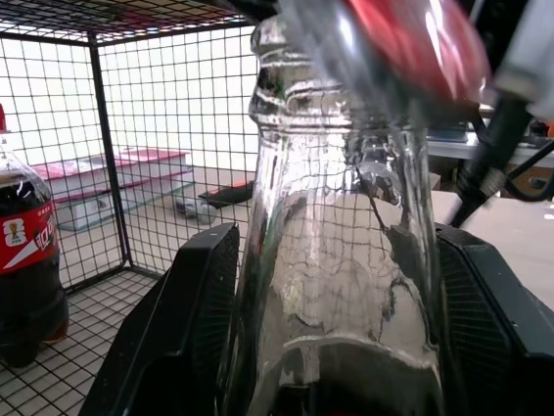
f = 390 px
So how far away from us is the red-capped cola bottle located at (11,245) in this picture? ~212 mm
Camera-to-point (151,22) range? ~252 mm
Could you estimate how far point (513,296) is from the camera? ~63 mm
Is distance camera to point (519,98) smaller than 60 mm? no
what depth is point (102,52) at ~323 mm
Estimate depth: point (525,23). ~78 mm
